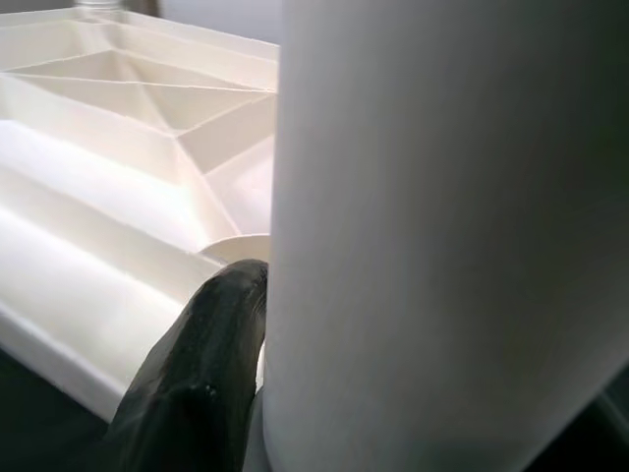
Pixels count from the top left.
distance point <213, 313> and point <588, 82>
In cm, please.
6.0 cm
please estimate depth for point <247, 425>
In cm, please.
6.6 cm
camera to point <606, 220> distance pls
In cm, please.
4.6 cm
So how far away from us is point <567, 190> in this picture? In cm, please.
4.5 cm
Farther one, point <213, 313> or point <588, 82>?
Point <213, 313>
Depth to point <289, 440>, please. In cm, please.
6.4 cm
